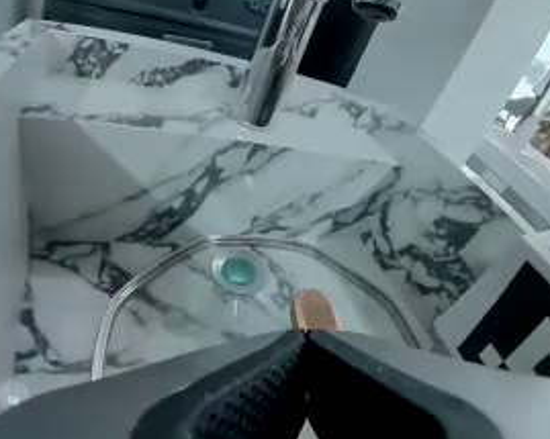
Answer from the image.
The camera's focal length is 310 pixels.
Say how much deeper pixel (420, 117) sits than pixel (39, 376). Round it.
30 cm
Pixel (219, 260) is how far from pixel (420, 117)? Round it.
41 cm
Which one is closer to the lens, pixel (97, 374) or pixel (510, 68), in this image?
pixel (97, 374)
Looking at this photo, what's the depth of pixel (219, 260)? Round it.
33 cm
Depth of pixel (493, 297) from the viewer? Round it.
9 cm
